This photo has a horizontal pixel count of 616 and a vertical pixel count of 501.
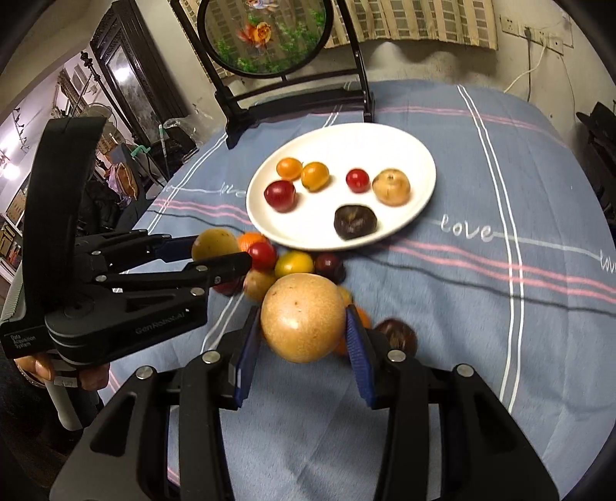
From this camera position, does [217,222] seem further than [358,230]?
Yes

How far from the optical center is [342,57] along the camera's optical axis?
79.3 cm

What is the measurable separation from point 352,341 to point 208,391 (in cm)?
6.3

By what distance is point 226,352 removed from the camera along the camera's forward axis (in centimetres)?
8.2

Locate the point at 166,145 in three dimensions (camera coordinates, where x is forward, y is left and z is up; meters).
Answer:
(1.368, 1.002, 0.766)

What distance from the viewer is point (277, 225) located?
0.982 feet

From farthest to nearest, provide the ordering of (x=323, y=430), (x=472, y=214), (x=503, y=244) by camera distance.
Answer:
1. (x=472, y=214)
2. (x=503, y=244)
3. (x=323, y=430)

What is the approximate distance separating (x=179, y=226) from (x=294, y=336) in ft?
1.244

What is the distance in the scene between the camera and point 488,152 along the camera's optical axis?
254mm

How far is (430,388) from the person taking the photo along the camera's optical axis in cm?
6.3

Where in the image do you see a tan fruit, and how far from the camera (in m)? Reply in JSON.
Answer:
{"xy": [301, 317], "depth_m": 0.099}

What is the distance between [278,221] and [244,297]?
107mm

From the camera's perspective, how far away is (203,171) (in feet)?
1.610

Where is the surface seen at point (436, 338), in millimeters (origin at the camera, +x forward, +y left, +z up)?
(171, -113, -75)

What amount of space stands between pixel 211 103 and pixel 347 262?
156.3cm

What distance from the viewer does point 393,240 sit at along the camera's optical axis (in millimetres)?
243

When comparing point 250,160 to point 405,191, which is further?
point 250,160

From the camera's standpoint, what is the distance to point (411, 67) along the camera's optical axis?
2.381ft
